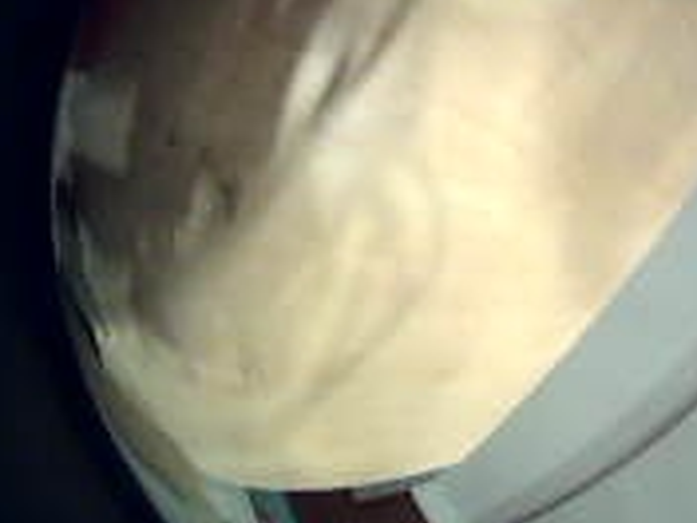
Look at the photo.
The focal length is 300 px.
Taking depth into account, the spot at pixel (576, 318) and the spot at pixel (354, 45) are 0.230 meters apart.
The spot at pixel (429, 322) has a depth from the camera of 0.155 meters.
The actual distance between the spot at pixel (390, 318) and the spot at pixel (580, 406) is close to 0.788 meters.
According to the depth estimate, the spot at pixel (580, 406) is 0.617 meters from the camera.
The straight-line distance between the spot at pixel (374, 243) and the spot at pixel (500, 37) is 0.082 meters.
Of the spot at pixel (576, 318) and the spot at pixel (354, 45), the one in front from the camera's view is the spot at pixel (354, 45).
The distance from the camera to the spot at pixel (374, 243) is 0.118 meters.
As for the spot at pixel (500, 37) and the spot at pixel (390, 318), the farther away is the spot at pixel (390, 318).
